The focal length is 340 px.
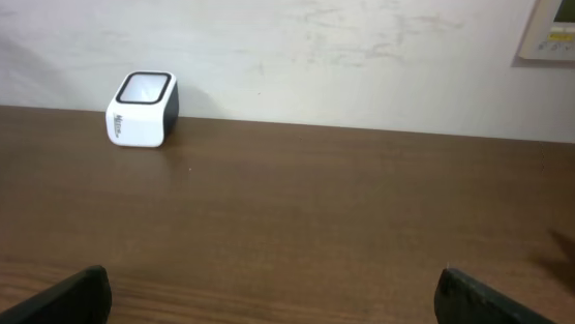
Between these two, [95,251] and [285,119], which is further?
[285,119]

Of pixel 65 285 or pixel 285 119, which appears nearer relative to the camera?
pixel 65 285

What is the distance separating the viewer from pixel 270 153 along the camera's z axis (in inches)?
20.58

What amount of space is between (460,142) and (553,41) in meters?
0.20

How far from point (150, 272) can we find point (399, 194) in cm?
31.2

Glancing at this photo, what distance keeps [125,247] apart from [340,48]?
0.44 metres

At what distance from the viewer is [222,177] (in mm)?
455

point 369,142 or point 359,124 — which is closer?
point 369,142

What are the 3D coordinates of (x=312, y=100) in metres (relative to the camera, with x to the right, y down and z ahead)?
(0.045, -0.111, 0.612)

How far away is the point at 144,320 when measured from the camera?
0.863 ft

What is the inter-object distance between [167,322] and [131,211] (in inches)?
6.38

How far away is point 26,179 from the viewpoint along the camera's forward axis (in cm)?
42.4

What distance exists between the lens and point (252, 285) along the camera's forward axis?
30.1 centimetres

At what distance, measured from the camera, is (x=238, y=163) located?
0.49 metres

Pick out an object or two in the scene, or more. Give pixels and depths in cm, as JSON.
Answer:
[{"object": "wall panel", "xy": [564, 18], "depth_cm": 52.0}]

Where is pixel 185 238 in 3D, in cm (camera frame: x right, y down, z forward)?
(-10.7, 8.0, 34.8)

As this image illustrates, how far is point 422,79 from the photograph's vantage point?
583 millimetres

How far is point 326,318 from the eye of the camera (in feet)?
0.91
